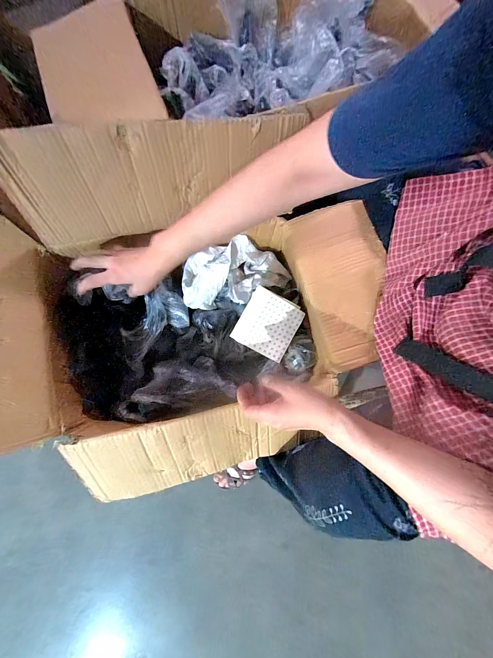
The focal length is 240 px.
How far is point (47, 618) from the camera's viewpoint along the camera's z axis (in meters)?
0.655

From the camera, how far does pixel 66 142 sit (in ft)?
1.149

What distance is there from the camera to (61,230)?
443mm

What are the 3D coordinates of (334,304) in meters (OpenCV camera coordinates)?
(0.169, -0.047, 0.472)

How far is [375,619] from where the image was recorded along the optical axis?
2.393 feet

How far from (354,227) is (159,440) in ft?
1.743

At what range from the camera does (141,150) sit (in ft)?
1.253

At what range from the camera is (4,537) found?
2.380 feet

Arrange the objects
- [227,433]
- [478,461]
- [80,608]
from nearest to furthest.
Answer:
[478,461] → [227,433] → [80,608]

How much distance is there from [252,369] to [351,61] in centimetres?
66.2

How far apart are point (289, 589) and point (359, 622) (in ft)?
0.743

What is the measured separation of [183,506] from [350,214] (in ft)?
3.067

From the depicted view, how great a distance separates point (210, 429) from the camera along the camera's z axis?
1.388 feet

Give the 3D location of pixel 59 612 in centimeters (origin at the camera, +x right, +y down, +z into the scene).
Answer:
(-50.5, 76.3, 66.1)

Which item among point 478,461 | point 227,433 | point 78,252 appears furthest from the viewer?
point 78,252

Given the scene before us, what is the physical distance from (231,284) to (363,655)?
1.123 meters

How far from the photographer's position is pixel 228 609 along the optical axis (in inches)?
28.18

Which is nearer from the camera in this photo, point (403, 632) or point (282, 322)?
point (282, 322)

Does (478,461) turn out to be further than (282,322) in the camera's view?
No

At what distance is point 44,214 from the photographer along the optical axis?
41.5 cm

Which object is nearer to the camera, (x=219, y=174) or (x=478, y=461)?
(x=478, y=461)

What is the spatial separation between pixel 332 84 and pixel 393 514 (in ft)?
2.499

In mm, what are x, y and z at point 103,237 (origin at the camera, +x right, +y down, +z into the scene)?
(-279, -179, 479)
